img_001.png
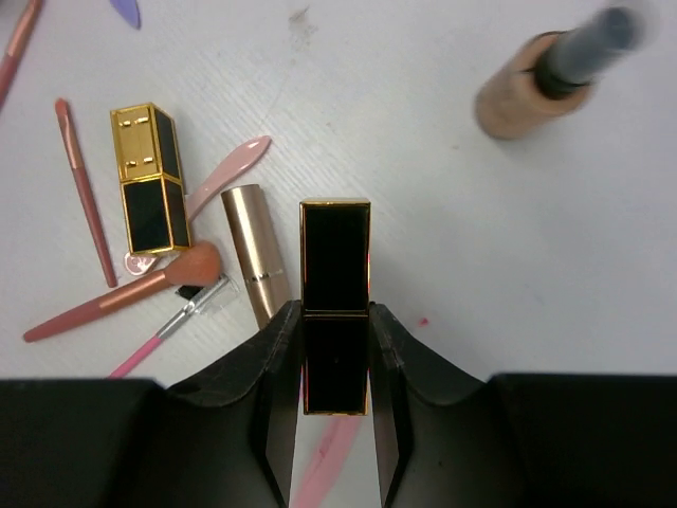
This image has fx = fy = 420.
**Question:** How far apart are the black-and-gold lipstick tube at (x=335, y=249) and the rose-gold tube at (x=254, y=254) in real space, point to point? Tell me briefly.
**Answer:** Just about 91 mm.

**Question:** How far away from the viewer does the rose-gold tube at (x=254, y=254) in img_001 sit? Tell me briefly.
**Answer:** Roughly 215 mm.

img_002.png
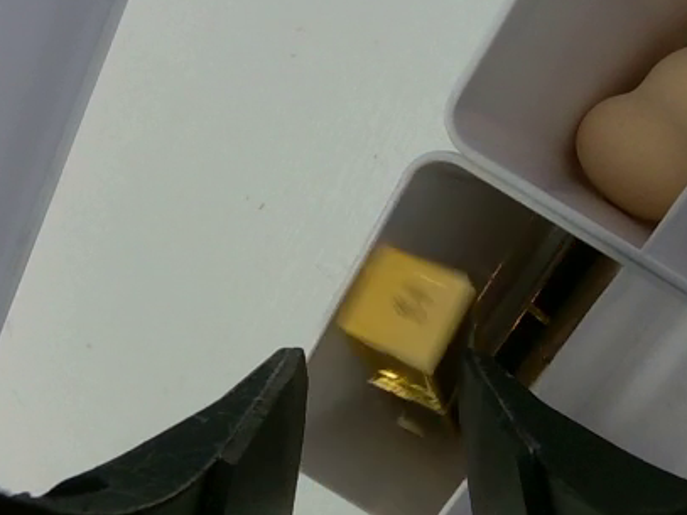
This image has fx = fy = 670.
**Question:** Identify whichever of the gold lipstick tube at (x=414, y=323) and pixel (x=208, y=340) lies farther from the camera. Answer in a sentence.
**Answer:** Pixel (x=208, y=340) sits farther back.

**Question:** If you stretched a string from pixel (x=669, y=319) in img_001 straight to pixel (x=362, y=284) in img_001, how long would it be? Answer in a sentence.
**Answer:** The distance is about 211 mm.

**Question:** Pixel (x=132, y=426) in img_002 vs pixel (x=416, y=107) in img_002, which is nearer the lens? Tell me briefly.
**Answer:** Closer: pixel (x=416, y=107) in img_002

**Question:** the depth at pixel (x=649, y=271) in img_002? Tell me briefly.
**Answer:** 139 mm, roughly.

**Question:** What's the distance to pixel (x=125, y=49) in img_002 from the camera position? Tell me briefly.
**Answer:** Roughly 421 mm from the viewpoint.

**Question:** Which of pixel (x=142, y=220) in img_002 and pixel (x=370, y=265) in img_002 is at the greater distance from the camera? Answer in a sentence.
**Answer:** Pixel (x=142, y=220) in img_002 is the more distant one.

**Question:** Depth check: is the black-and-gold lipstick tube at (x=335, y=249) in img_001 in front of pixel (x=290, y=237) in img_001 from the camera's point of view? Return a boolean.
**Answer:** True

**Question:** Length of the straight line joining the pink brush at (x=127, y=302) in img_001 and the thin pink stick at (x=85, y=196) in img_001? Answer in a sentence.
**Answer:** That's roughly 62 mm.

